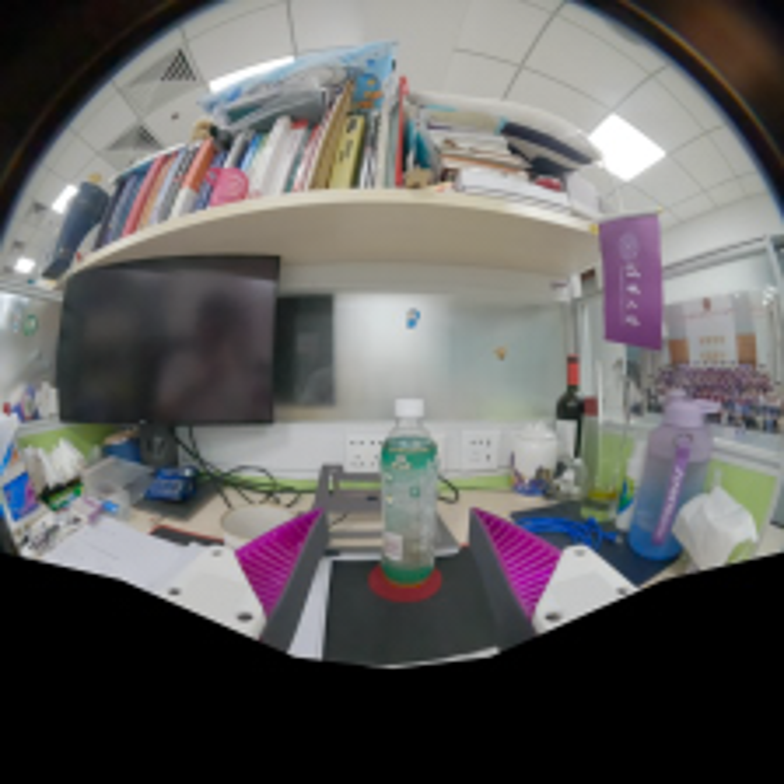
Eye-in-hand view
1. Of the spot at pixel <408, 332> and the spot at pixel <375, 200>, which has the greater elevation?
The spot at pixel <375, 200>
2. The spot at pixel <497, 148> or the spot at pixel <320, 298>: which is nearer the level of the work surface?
The spot at pixel <320, 298>
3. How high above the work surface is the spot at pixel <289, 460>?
0.065 m
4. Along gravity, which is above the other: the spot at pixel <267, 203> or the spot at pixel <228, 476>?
The spot at pixel <267, 203>
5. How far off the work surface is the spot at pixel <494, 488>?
0.000 m
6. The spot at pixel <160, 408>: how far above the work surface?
0.178 m
